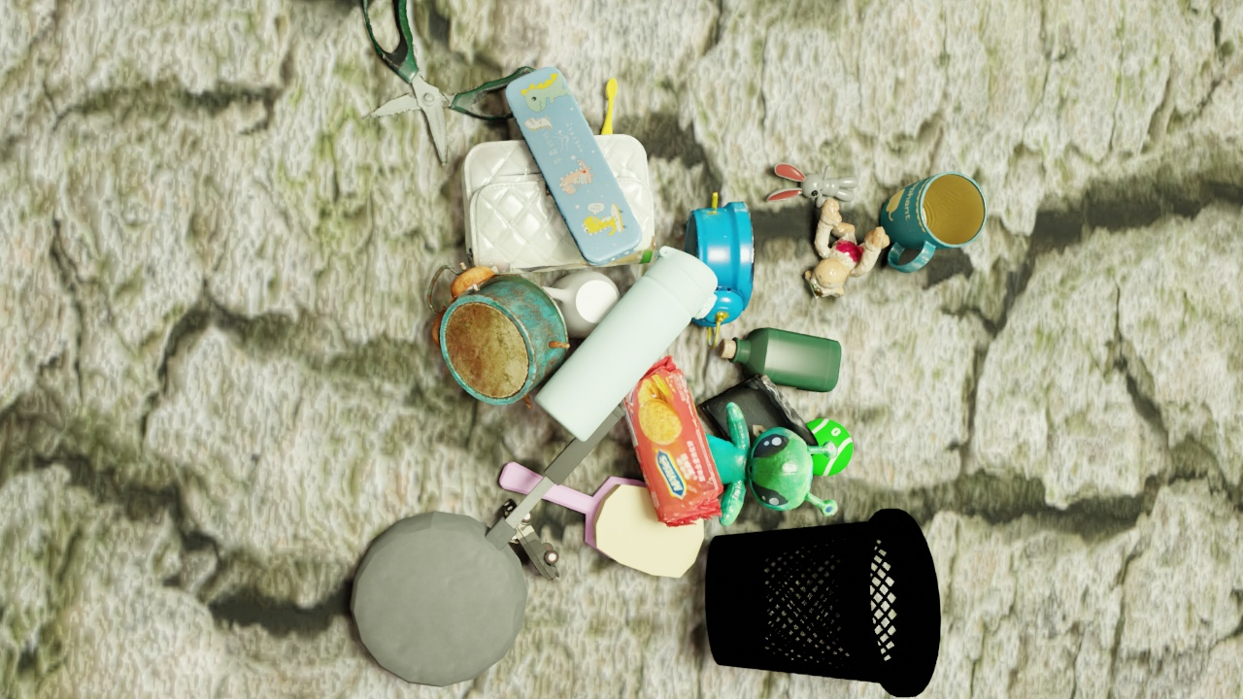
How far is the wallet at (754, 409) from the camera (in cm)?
97.9
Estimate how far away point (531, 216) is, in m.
0.878
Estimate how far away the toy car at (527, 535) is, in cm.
93.1
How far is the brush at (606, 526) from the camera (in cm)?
95.1
